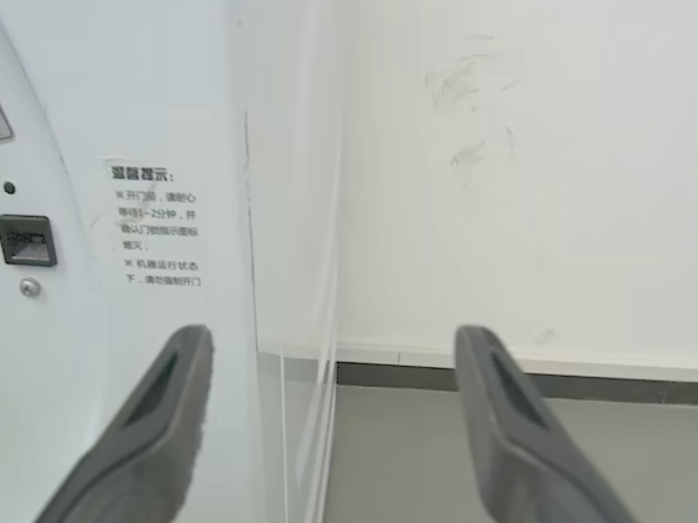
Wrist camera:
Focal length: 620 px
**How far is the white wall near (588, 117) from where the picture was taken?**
The white wall near (588, 117) sits about 798 mm away.

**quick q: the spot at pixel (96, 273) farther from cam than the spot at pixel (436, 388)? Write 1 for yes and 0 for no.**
0

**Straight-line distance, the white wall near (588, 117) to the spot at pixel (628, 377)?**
Close to 400 mm.

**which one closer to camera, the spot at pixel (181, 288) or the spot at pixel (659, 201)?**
Looks like the spot at pixel (181, 288).

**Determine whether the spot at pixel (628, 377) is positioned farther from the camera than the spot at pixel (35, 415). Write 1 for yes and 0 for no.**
1

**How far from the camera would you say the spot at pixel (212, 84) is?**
The camera is 208 mm from the spot at pixel (212, 84).

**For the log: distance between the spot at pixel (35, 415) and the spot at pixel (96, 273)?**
About 110 mm, straight-line.

